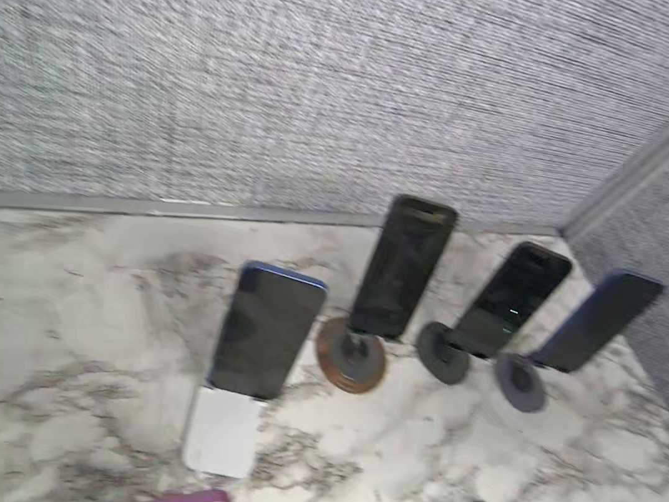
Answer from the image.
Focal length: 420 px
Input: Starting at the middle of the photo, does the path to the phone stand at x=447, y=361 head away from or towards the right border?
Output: towards
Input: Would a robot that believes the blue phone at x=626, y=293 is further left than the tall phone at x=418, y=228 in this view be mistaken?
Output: yes
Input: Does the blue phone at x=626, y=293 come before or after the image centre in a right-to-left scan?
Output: before
